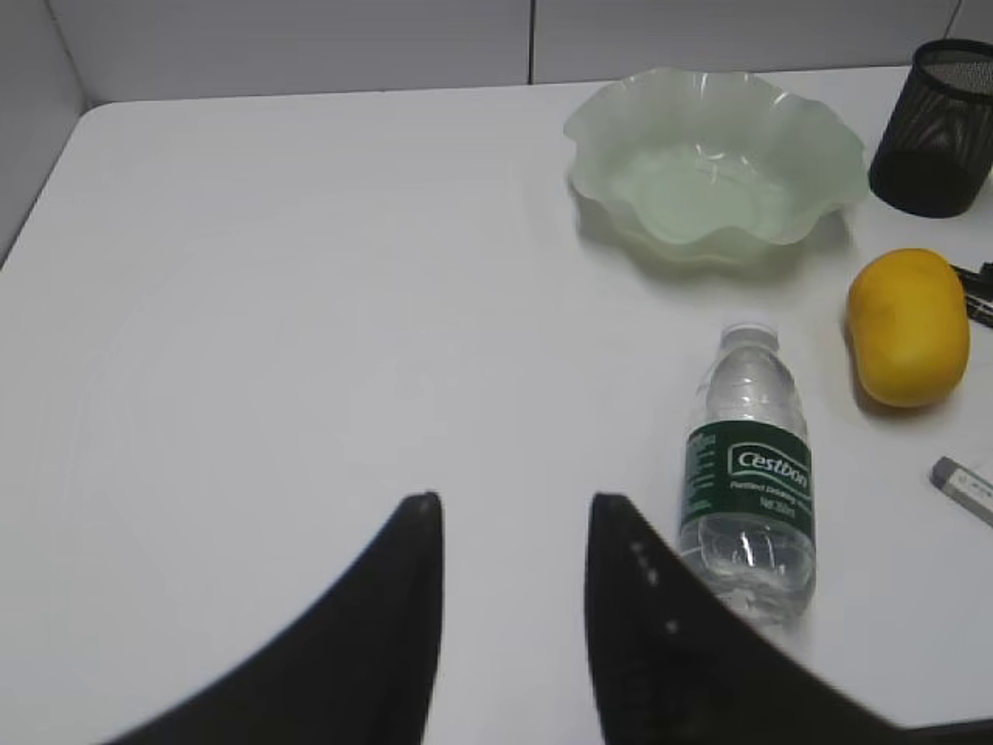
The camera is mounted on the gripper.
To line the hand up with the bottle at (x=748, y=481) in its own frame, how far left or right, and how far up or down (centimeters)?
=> It's 11.1 centimeters to the right and 10.9 centimeters down.
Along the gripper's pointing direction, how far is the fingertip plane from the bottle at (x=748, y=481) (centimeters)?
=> I'd say 20.1 centimeters.
